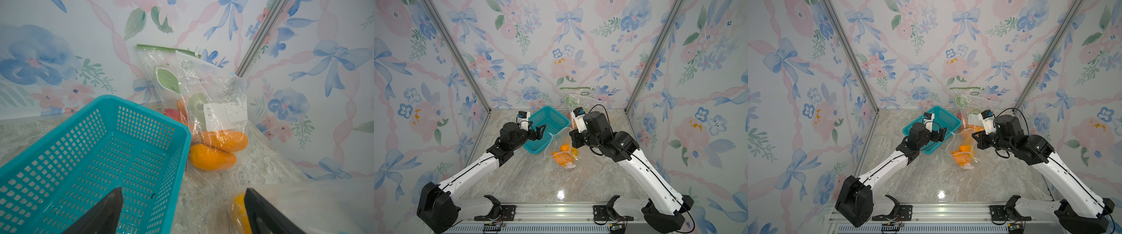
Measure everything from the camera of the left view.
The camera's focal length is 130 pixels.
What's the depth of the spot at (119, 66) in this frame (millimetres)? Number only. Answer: 418
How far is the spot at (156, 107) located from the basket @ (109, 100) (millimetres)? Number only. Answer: 222
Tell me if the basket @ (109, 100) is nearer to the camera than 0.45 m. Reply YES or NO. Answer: YES
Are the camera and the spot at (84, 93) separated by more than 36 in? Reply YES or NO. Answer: NO
